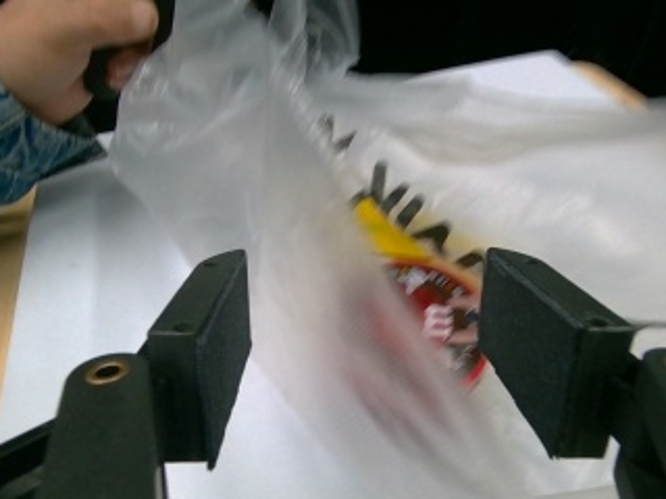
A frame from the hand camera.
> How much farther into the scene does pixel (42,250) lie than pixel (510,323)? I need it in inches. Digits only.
8.6
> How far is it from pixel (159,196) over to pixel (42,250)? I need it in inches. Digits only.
3.4
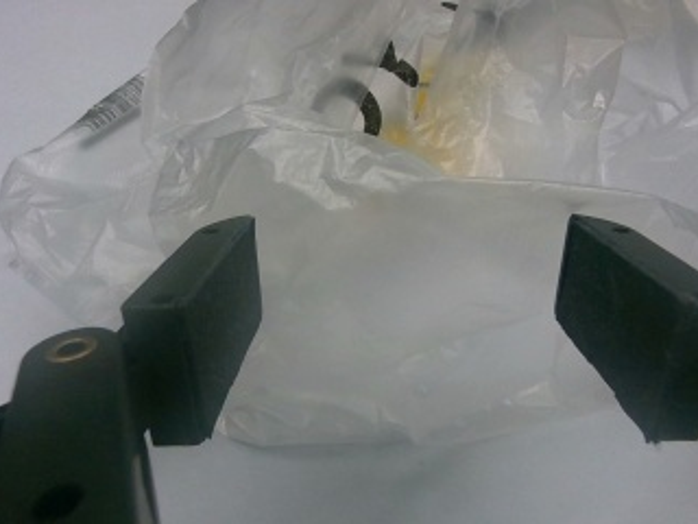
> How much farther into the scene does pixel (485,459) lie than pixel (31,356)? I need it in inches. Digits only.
2.5
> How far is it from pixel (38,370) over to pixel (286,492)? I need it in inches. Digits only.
3.2
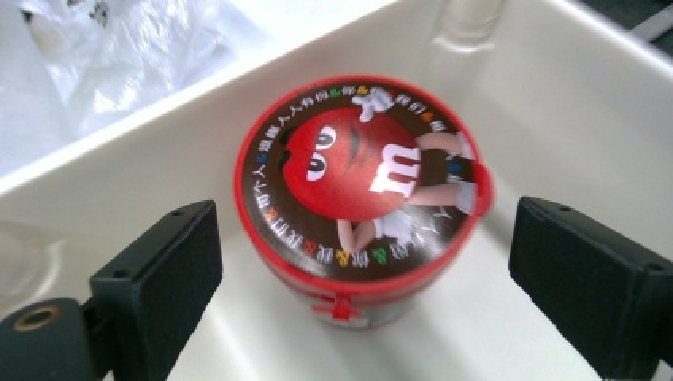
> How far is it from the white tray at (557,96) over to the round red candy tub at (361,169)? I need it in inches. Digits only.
3.4
